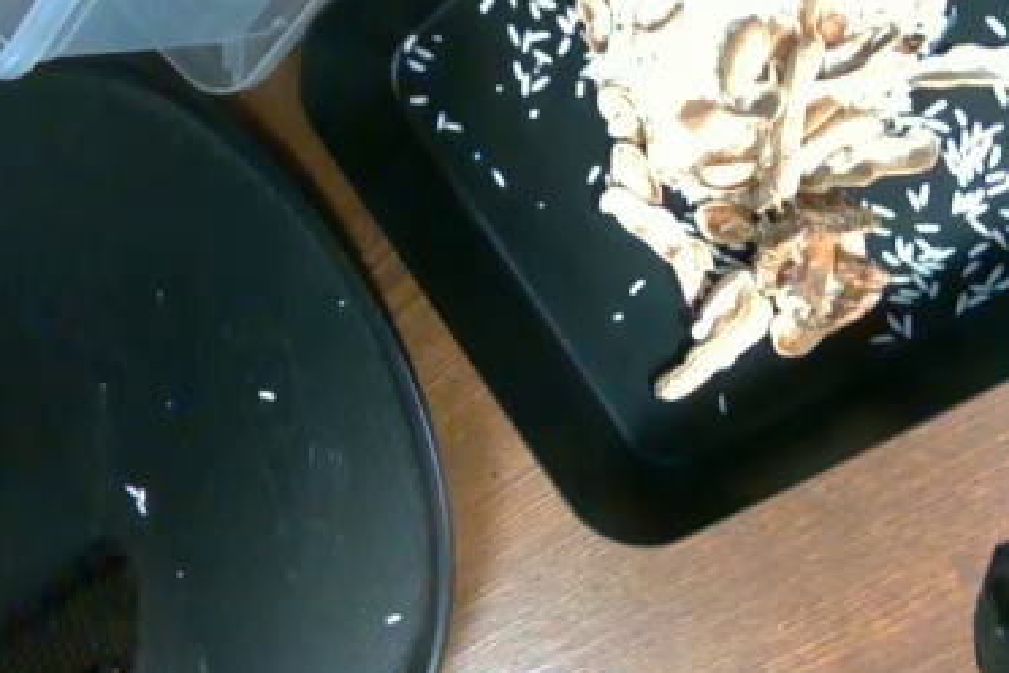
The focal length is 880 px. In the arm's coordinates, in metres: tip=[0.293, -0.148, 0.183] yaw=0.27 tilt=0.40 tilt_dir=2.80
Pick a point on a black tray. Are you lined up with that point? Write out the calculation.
Black tray: pixel (527, 264)
Spot straight below the gripper: (749, 274)
Offset right in the image ≈ -0.075 m
Offset up in the image ≈ -0.006 m
Image right, in the arm's axes = (cos(yaw), sin(yaw)) = (cos(0.27), sin(0.27)) = (0.964, 0.267)
Image up, in the arm's axes = (-sin(yaw), cos(yaw)) = (-0.267, 0.964)
Move = offset right × image right + offset up × image up = -0.075 × (0.964, 0.267) + (-0.006) × (-0.267, 0.964) = (-0.071, -0.026) m
Target = tip + move = (0.293, -0.148) + (-0.071, -0.026) = (0.222, -0.174) m
Length of the move = √((-0.071)² + (-0.026)²) = 0.076 m
Lined up (within 0.02 m)? 0.076 ≥ 0.02, so no
